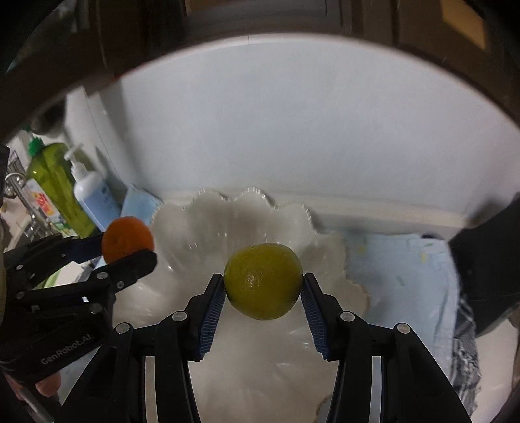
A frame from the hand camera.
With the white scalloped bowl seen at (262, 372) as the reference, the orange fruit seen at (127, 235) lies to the left in the picture.
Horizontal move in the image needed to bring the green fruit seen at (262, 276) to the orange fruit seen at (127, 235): left.
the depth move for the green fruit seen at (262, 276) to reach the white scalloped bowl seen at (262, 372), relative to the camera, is farther
